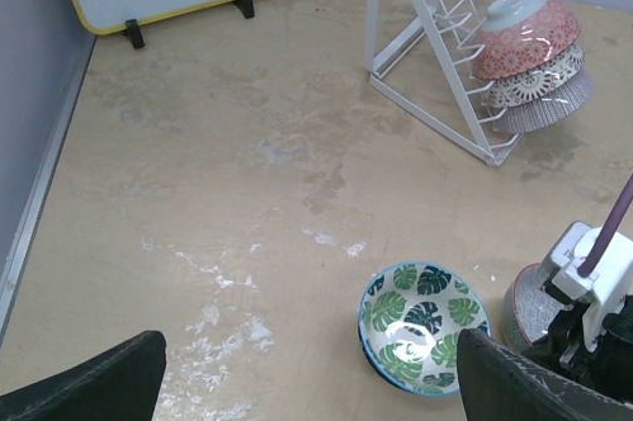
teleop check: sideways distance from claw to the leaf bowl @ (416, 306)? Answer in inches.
Right: 3.5 inches.
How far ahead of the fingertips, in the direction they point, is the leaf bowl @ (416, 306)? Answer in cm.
21.1 centimeters.
